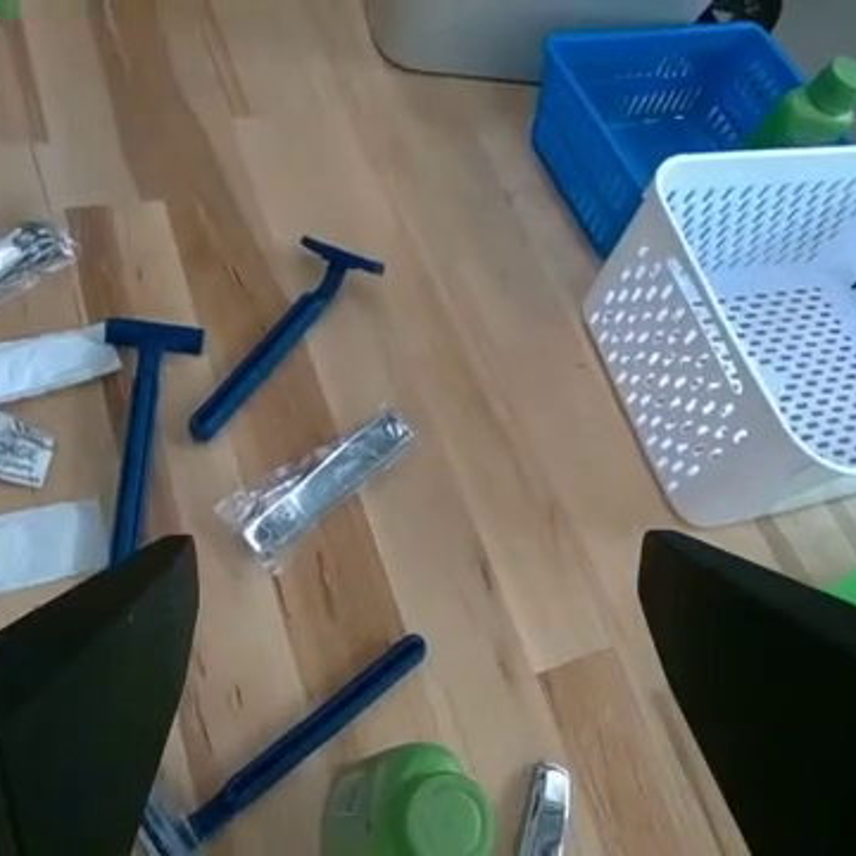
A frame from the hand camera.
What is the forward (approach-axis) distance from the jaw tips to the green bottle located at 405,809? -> 3.9cm
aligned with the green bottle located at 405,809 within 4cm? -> no
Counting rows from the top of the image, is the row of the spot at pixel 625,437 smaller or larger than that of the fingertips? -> smaller
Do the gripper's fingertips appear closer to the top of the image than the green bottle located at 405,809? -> yes
